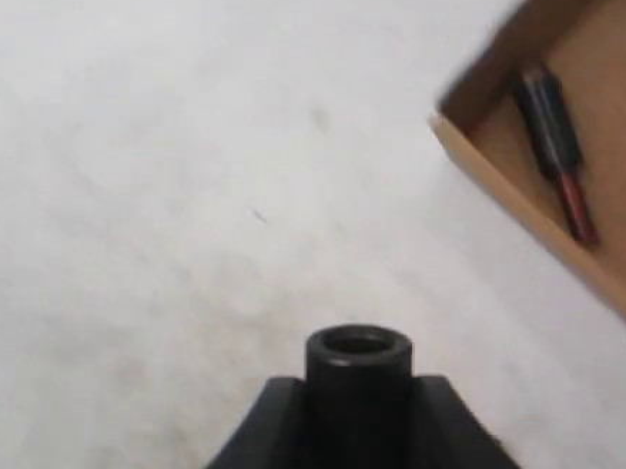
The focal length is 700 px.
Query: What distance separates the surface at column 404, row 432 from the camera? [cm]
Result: 10.9
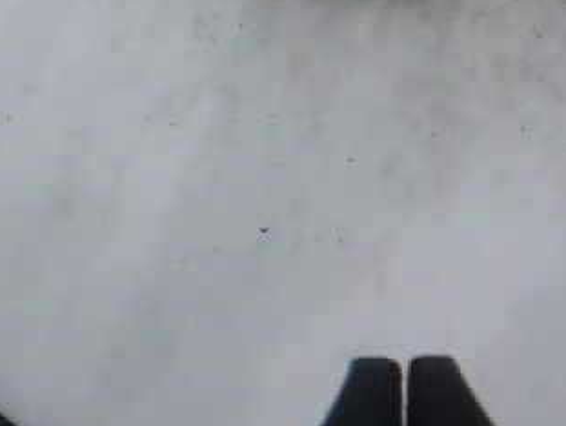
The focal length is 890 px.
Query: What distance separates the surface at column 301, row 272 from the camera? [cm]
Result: 34.9
